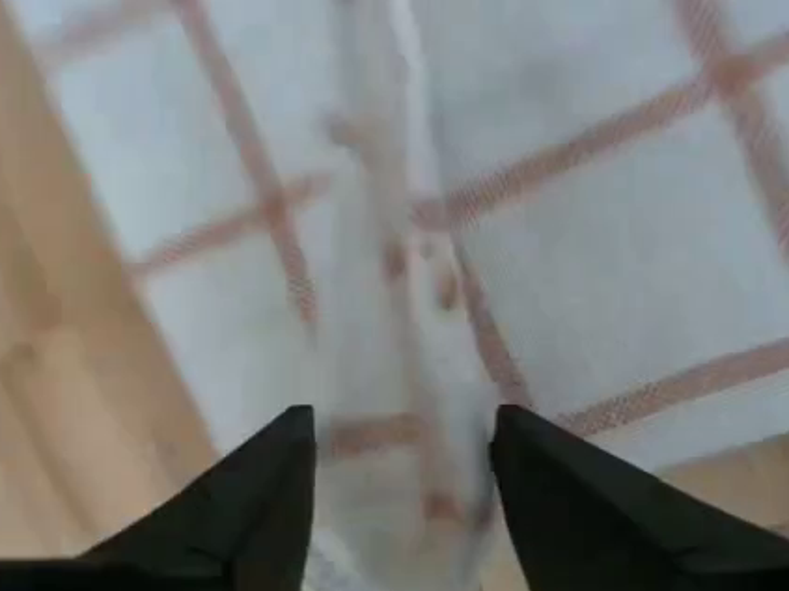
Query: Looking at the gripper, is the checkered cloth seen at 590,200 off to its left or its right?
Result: right
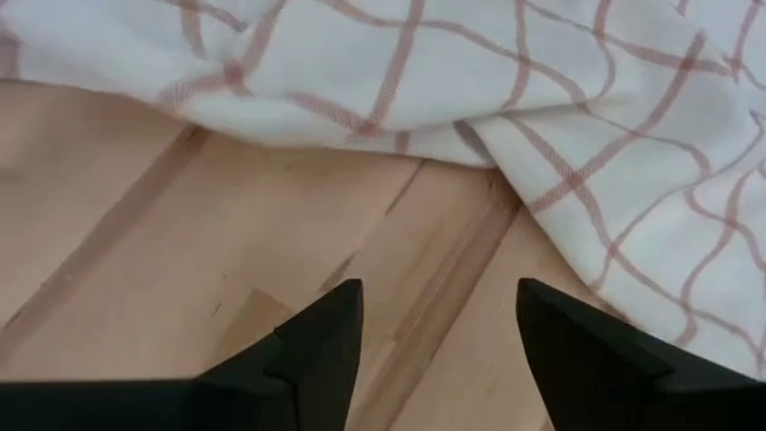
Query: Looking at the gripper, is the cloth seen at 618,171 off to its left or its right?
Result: right
